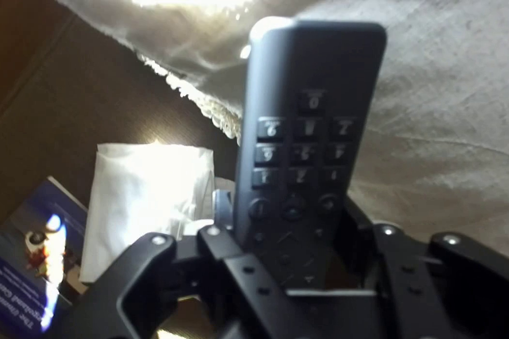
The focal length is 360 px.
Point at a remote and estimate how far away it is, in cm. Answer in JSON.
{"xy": [316, 58], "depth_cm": 11.3}
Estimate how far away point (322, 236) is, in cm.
14.7
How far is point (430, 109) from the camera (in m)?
0.186
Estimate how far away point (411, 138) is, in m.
0.195
